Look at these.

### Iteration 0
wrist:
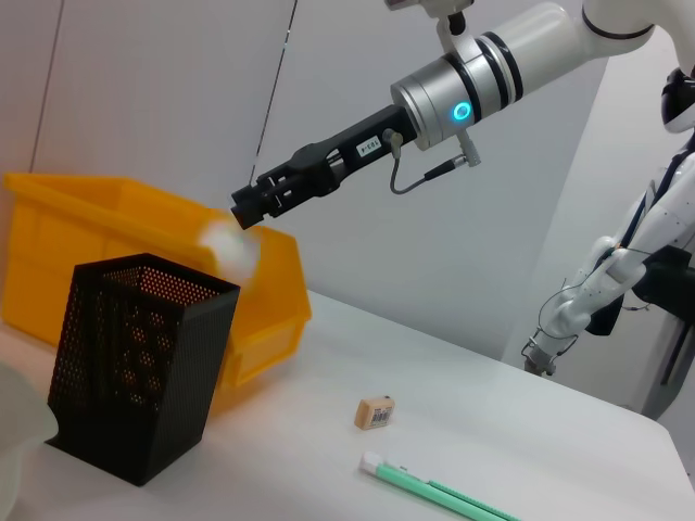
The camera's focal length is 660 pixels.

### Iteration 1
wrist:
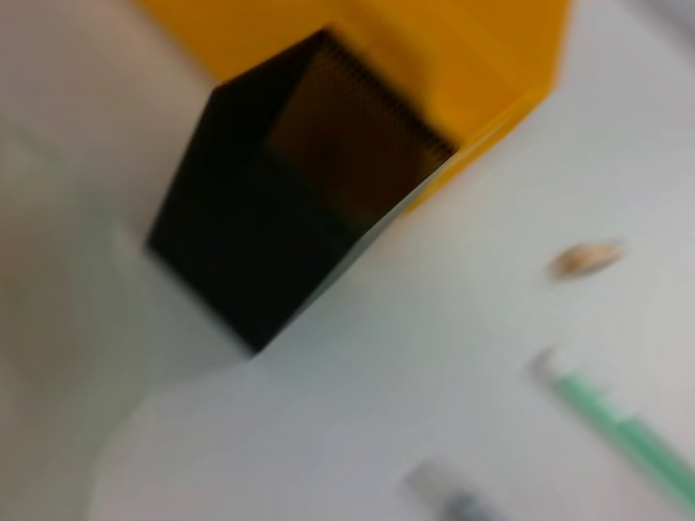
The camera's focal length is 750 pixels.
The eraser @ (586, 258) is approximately 18 millimetres in width.
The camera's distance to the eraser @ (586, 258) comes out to 417 millimetres.
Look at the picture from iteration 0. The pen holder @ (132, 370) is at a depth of 370 millimetres.
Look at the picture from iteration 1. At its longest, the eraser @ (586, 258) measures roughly 40 millimetres.
